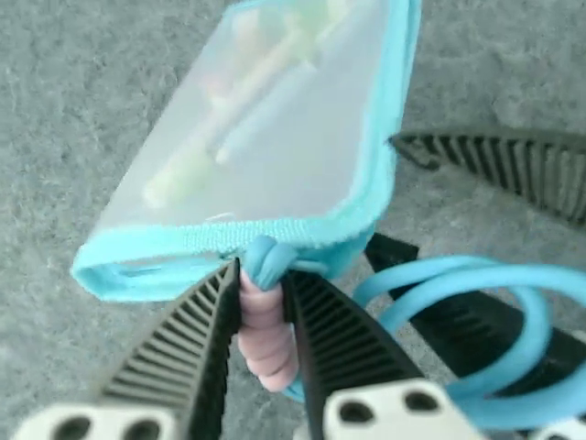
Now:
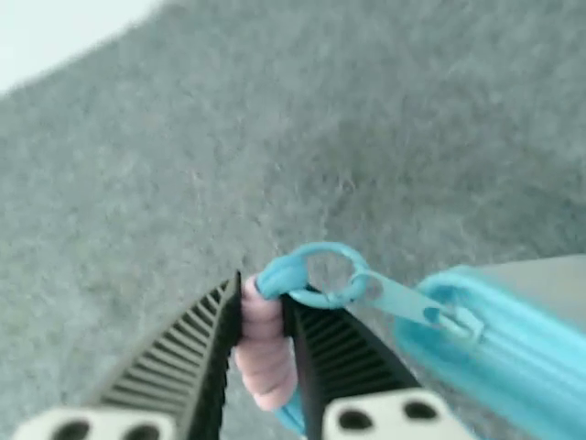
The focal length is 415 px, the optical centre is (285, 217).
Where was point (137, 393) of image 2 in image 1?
on the gripper
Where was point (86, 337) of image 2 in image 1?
out of view
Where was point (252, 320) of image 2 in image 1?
moved
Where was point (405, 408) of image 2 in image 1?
on the gripper
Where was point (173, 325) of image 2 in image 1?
on the gripper
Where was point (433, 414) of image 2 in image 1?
on the gripper
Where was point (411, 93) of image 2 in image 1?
out of view
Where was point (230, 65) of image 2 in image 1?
out of view
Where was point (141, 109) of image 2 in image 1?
out of view
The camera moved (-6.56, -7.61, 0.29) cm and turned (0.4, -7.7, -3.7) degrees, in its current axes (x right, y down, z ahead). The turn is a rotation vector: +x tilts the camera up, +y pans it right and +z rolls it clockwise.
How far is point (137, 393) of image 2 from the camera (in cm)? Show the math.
In image 1: it moves with the camera, so can't triangulate
Estimated depth ≈ 8.0 cm
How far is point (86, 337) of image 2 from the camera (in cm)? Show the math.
In image 1: out of view, so can't triangulate
Estimated depth ≈ 27.5 cm
